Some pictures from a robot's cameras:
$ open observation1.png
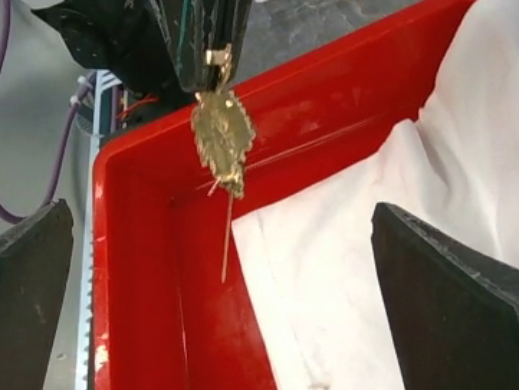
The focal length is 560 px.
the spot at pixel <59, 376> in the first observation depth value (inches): 18
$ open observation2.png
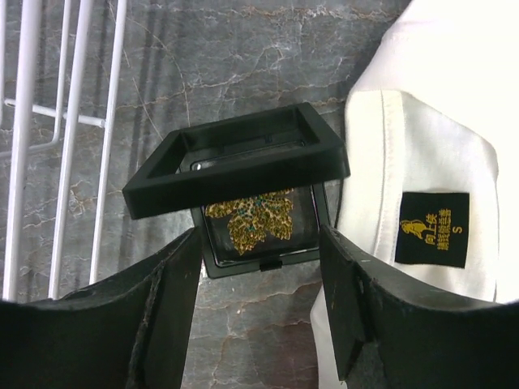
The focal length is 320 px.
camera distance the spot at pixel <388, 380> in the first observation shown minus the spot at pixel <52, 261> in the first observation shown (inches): 8
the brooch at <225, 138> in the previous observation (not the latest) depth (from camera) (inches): 6
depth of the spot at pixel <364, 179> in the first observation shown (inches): 15
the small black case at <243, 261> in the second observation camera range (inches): 7
